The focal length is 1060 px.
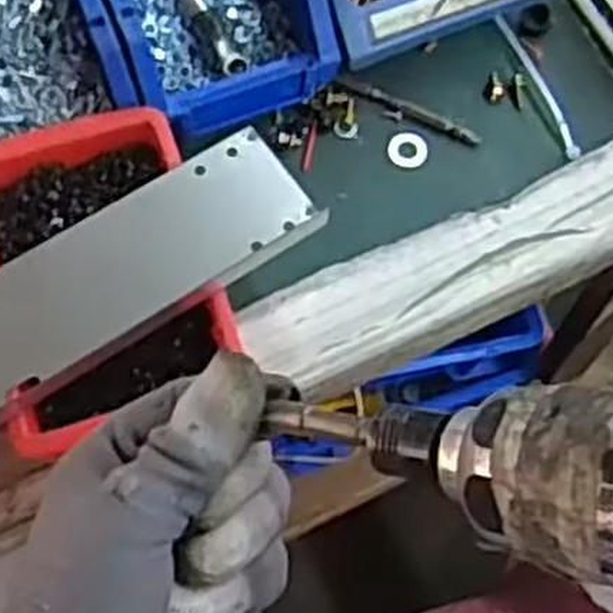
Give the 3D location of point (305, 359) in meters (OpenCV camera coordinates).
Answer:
(0.000, 0.024, 0.498)

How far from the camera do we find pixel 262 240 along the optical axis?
0.460 meters

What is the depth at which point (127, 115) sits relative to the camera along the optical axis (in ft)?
1.618

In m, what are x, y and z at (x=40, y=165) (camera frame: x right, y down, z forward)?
(-0.124, -0.067, 0.494)

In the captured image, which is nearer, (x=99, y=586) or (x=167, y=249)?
(x=99, y=586)

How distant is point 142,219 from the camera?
0.465m

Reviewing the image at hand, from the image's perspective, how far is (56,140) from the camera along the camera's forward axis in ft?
1.607

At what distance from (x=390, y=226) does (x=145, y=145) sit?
0.128 meters

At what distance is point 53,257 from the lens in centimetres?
45.7

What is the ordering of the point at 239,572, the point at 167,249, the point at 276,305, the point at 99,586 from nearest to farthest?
the point at 99,586
the point at 239,572
the point at 167,249
the point at 276,305

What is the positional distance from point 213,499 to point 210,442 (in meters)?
0.019

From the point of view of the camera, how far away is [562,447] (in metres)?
0.232

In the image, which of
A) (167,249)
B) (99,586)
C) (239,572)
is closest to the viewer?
(99,586)

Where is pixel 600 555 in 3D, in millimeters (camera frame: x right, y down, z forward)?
(62, 52, 227)

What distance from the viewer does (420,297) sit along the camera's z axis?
51.4cm

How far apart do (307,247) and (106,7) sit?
15.0cm

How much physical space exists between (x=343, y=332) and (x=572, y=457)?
279mm

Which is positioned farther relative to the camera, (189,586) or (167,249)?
(167,249)

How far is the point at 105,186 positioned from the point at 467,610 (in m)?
0.578

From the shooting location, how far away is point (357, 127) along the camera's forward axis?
21.60 inches

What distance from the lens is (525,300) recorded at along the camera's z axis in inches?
21.23

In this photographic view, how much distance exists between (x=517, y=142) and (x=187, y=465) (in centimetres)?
30.8

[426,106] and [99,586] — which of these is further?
[426,106]
